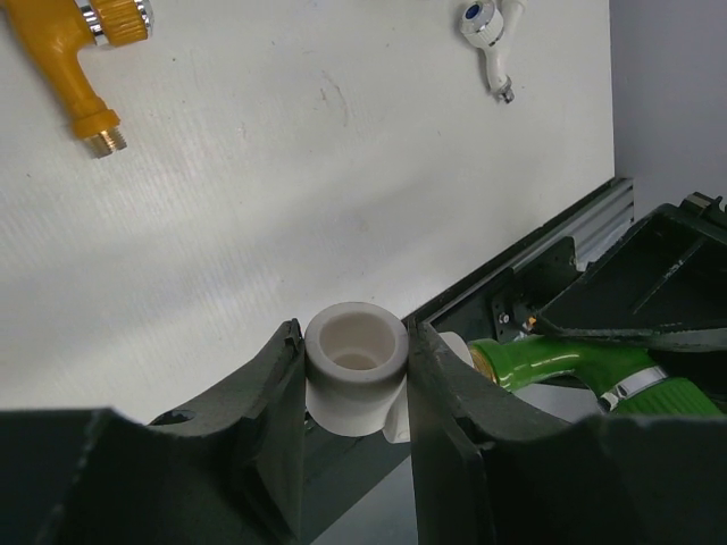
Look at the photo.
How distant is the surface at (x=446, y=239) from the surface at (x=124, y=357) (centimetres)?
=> 33.4 cm
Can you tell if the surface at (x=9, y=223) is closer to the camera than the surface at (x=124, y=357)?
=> yes
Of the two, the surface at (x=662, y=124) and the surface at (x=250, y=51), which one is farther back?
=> the surface at (x=662, y=124)
